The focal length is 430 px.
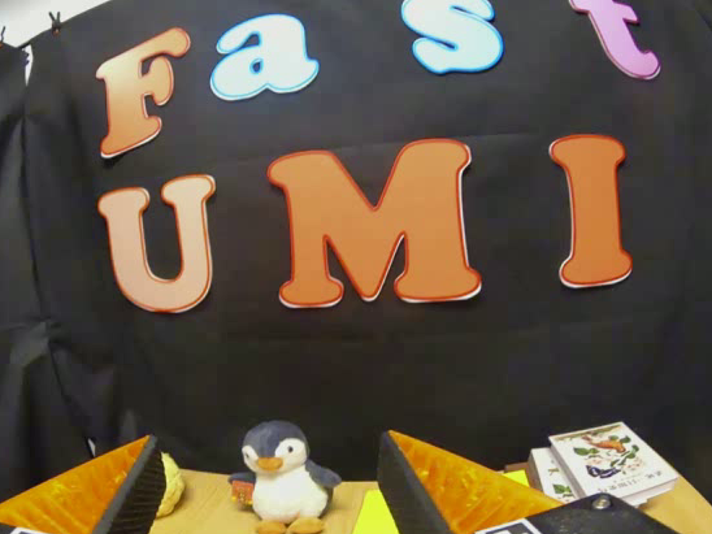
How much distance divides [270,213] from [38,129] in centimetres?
78.3

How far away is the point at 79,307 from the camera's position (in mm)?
906

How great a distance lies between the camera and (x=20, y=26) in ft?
2.98

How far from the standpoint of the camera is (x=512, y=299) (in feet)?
2.42

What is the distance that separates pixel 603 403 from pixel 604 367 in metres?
0.09

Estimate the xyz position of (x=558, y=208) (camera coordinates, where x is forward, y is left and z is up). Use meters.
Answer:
(0.717, -0.376, 0.119)

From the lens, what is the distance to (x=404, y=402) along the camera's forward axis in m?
0.78

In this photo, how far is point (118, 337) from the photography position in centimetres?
91.1

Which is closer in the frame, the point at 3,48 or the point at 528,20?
the point at 528,20

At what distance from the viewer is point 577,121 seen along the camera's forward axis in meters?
0.70

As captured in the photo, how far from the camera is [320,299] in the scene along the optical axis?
79.2cm

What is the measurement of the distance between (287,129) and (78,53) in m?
0.76

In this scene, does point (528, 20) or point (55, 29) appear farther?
point (55, 29)

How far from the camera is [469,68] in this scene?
72.3cm

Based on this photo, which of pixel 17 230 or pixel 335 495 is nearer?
pixel 335 495

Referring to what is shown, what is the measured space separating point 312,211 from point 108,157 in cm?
54.7

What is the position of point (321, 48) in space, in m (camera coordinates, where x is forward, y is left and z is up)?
(0.768, 0.049, 0.512)

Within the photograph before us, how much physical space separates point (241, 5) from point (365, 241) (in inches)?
27.55

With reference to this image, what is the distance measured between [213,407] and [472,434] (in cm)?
55.2

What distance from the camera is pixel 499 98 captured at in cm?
71.9

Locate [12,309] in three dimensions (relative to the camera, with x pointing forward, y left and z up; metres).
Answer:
(0.805, 0.844, -0.127)
